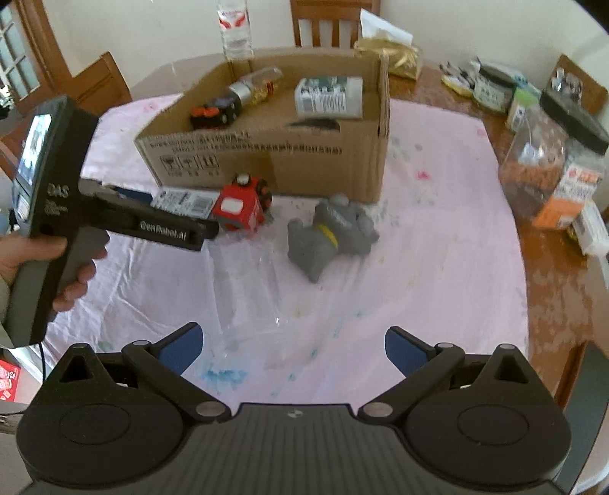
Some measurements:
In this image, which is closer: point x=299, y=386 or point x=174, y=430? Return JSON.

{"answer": "point x=174, y=430"}

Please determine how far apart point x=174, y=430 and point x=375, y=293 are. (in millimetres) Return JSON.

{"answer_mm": 191}

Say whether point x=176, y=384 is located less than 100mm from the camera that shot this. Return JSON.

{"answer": true}

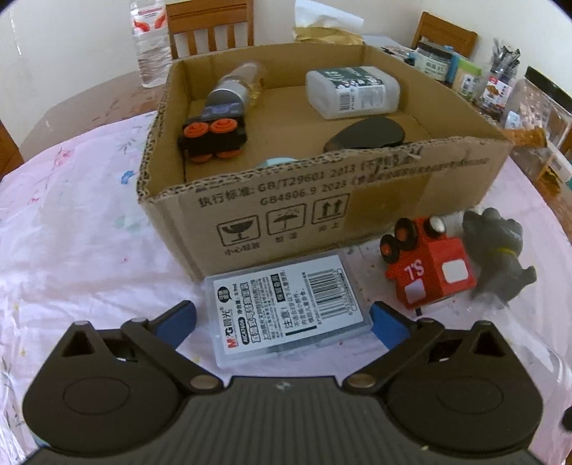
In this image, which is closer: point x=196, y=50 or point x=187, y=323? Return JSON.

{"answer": "point x=187, y=323"}

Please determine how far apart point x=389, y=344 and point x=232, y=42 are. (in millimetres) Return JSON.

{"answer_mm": 1219}

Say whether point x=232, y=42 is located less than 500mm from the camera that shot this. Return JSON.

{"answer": false}

